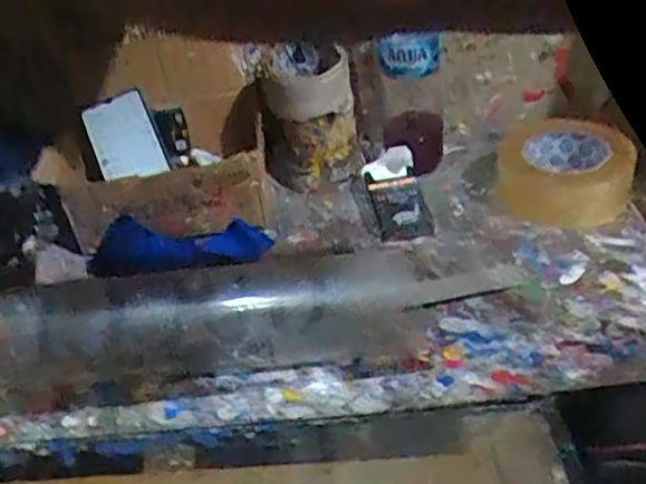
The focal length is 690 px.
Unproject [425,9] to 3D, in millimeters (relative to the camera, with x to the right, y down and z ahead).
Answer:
(40, -92, 274)

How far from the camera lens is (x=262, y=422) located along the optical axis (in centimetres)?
53.9

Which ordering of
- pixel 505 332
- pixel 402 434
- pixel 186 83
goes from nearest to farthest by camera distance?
1. pixel 402 434
2. pixel 505 332
3. pixel 186 83

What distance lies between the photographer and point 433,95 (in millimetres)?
780

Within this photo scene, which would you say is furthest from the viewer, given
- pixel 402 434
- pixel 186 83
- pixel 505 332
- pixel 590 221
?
pixel 186 83

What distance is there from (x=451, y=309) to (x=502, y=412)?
0.10m

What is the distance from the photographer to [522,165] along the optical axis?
26.98 inches

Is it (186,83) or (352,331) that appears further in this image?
(186,83)

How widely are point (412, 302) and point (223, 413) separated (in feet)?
0.60

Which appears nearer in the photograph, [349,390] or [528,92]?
[349,390]

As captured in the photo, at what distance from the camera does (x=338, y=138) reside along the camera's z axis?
73.1 centimetres

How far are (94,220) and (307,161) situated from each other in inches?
9.19

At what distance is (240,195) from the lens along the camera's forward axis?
68.2 centimetres

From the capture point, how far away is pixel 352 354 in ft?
1.85

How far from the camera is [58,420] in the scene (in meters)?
0.55

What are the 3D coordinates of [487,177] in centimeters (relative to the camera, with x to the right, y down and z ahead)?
(17.4, -6.8, 74.4)

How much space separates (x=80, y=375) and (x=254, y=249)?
9.67 inches

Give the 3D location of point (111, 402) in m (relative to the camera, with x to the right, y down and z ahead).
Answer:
(-0.174, 0.131, 0.557)

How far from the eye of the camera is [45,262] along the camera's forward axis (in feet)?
2.26

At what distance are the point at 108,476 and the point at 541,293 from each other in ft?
1.27

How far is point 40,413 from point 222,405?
0.15 metres

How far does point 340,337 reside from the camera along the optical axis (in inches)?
22.15

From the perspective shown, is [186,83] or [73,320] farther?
[186,83]
